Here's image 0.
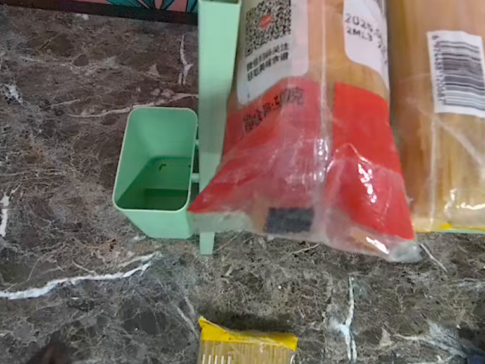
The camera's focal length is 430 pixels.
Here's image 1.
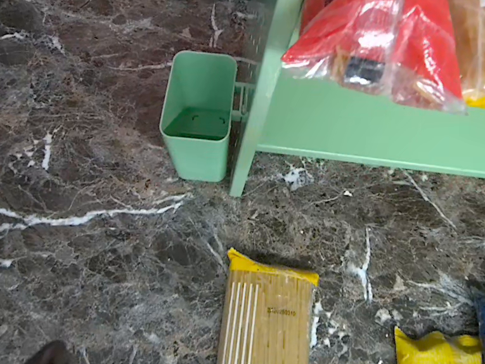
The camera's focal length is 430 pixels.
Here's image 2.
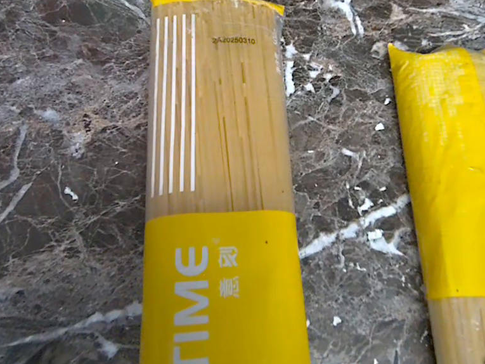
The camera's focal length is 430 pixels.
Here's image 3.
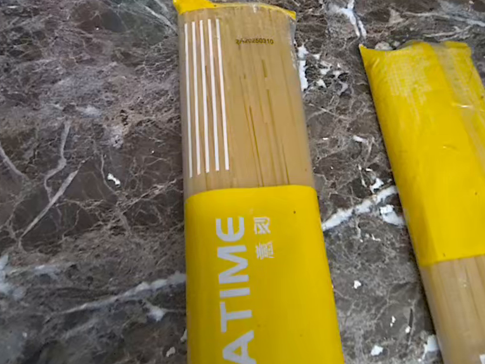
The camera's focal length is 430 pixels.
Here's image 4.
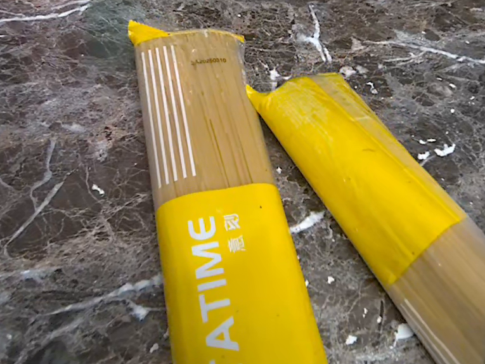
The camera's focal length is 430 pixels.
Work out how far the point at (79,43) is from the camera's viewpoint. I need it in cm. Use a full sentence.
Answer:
The point at (79,43) is at a depth of 34.6 centimeters.
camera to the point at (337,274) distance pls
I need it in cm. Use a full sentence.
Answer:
In this image, the depth of the point at (337,274) is roughly 28.2 centimeters.
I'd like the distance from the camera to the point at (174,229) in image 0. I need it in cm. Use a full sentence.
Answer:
The point at (174,229) in image 0 appears at a camera distance of 40.8 centimeters.
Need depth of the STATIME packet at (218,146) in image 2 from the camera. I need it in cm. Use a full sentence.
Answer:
By my estimate, the STATIME packet at (218,146) in image 2 is 23.4 centimeters from the camera.
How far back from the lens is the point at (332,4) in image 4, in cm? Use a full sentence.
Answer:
The point at (332,4) in image 4 sits 40.4 centimeters from the camera.
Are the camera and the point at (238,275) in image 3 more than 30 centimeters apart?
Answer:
No
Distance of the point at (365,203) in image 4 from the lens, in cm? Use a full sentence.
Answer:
The point at (365,203) in image 4 is at a depth of 26.7 centimeters.
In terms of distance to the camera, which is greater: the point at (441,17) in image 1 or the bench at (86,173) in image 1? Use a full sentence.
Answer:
For the point at (441,17) in image 1 versus the bench at (86,173) in image 1, the deeper object is the bench at (86,173) in image 1.
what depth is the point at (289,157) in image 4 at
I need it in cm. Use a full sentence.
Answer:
The point at (289,157) in image 4 has a depth from the camera of 31.8 centimeters.
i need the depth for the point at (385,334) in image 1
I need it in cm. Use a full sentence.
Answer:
Measured from the camera, the point at (385,334) in image 1 is 43.7 centimeters away.
